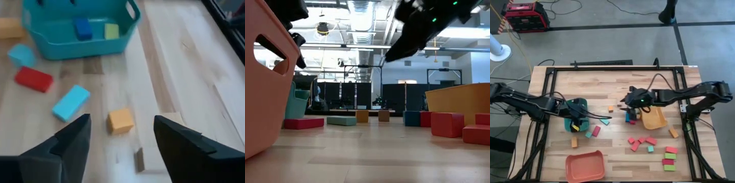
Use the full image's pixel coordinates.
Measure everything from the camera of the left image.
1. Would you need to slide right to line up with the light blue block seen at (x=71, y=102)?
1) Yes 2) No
2) No
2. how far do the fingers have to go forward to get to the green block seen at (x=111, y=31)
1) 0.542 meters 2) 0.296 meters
2) 0.296 meters
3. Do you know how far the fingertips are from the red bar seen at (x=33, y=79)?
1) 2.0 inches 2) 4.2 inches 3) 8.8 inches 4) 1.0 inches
3) 8.8 inches
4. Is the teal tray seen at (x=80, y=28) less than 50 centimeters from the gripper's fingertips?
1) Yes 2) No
1) Yes
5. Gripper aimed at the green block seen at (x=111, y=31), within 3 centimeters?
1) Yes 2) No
2) No
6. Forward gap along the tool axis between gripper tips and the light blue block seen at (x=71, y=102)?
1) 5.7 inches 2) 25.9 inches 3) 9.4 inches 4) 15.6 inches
1) 5.7 inches
